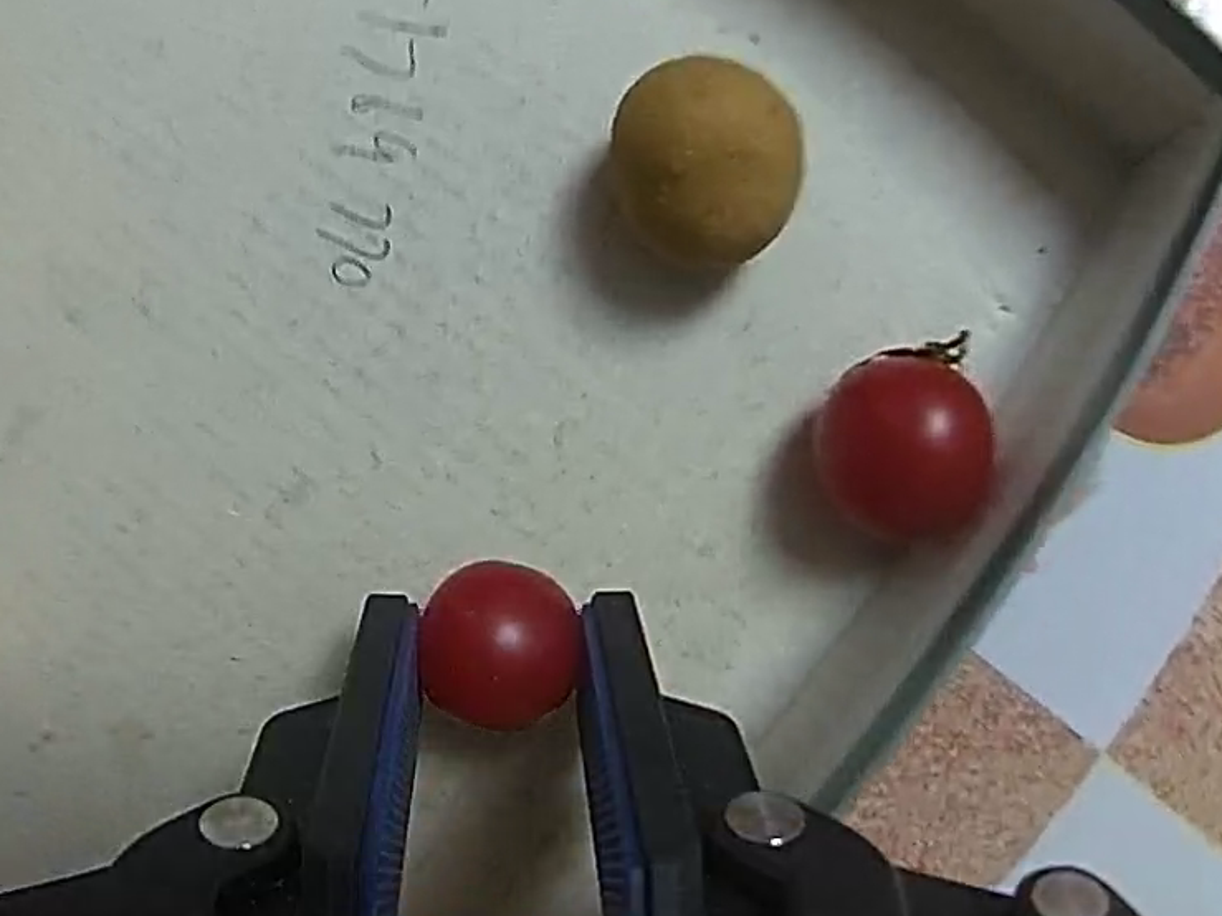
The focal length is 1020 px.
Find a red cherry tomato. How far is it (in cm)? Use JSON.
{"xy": [501, 644], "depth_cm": 10.7}
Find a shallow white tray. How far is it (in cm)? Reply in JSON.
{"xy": [1163, 106], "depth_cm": 11.0}
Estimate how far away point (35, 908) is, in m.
0.067
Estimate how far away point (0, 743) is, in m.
0.139
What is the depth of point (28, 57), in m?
0.146
